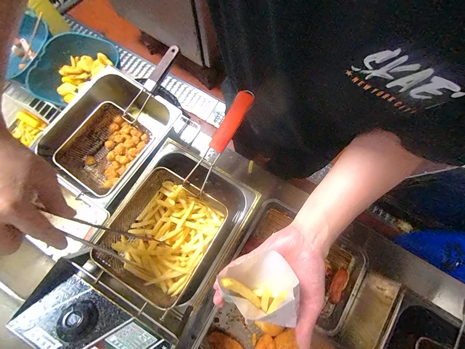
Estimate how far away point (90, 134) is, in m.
0.546
